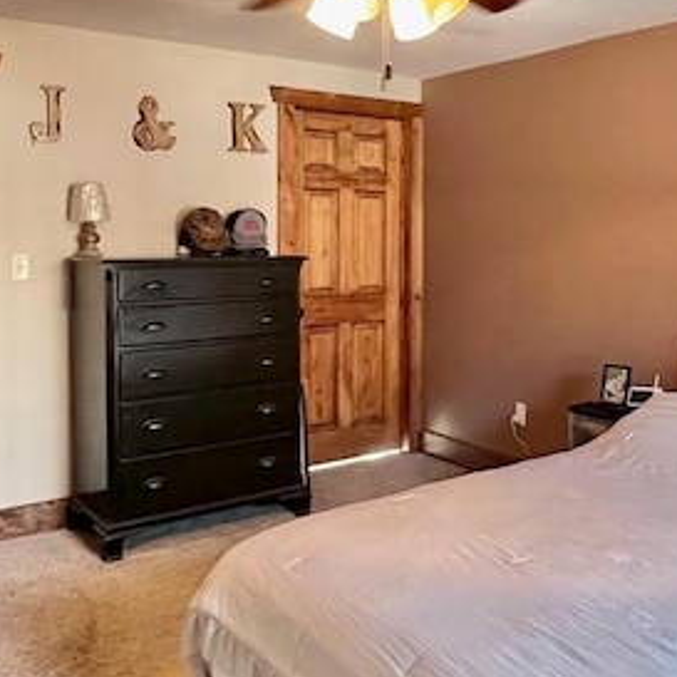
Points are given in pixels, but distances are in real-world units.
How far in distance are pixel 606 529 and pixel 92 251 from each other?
2.98 metres

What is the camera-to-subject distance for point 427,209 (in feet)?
17.8

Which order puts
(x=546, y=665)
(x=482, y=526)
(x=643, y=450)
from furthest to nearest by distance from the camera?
(x=643, y=450) → (x=482, y=526) → (x=546, y=665)

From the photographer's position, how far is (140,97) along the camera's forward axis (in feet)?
15.1

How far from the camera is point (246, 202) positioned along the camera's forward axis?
4938mm

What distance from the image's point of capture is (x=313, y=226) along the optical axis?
17.1 ft

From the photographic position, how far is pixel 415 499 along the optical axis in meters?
2.49

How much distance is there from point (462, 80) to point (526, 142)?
0.66 metres

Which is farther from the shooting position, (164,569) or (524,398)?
(524,398)

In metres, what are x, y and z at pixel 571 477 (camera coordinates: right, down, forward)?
(0.68, 0.41, 2.69)

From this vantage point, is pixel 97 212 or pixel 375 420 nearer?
pixel 97 212

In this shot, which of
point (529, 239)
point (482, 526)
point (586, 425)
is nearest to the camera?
point (482, 526)

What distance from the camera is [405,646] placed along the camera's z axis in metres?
1.70

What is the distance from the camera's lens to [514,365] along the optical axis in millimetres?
4804

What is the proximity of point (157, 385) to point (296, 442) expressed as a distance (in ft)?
2.42

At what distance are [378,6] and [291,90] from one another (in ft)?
8.76

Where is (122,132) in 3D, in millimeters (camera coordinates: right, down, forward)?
(-944, -911, 4579)

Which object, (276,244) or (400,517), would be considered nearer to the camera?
(400,517)

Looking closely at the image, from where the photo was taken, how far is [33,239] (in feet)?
14.4

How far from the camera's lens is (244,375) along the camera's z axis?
4.39 metres

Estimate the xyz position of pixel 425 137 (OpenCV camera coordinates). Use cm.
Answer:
(51, -112, 545)

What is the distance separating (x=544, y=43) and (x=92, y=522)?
2907 millimetres

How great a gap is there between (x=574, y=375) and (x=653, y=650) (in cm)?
297
